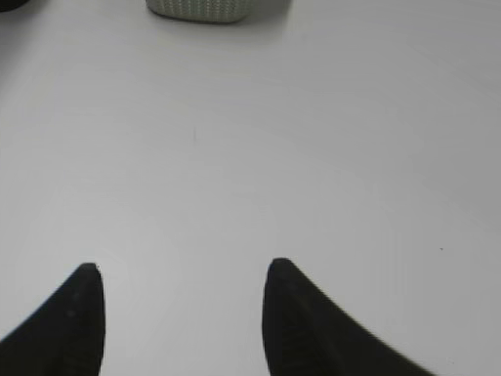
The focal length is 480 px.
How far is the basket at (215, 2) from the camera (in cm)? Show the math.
Physical size ~ 11.2 cm
Edge pixels: (146, 2), (253, 2)
Size in pixels = 253 - 146 = 107 px
Depth = focal length * physical size / size in pixels = 480 * 11.2 / 107 = 50.2 cm
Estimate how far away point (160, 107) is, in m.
0.453
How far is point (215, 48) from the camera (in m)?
0.497
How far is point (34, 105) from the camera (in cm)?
45.6
